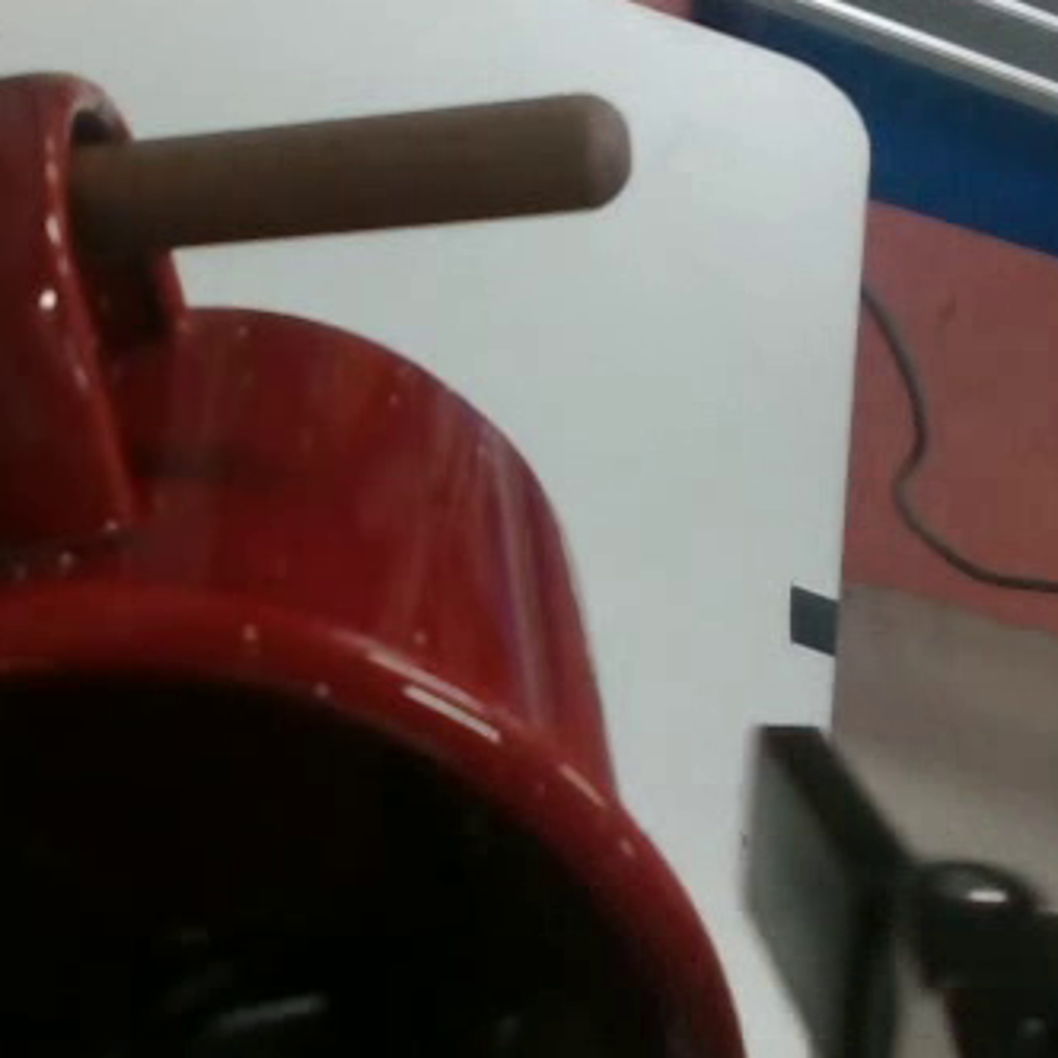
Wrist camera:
Judging from the image, the horizontal peg is about five centimetres long.
The horizontal peg sits fifteen centimetres from the camera.
